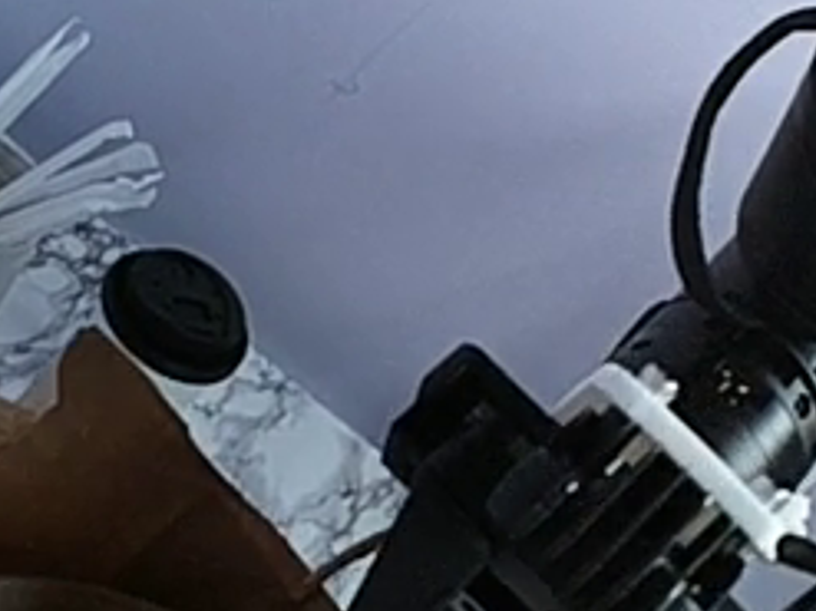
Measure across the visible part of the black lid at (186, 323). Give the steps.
Real size: about 8.6 cm
Endpoints: (121, 258), (233, 370)
Apparent size = sqrt((233 - 121)^2 + (370 - 258)^2) = 158 px
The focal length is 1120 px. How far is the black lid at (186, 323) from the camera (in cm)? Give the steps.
Depth = focal length * real size / apparent size = 1120 * 8.6 / 158 = 61.0 cm
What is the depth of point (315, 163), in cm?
82.3
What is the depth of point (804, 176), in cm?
20.4
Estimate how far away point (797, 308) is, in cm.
22.1
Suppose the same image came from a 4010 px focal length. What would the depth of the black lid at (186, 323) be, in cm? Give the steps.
Depth = focal length * real size / apparent size = 4010 * 8.6 / 158 = 218.3 cm
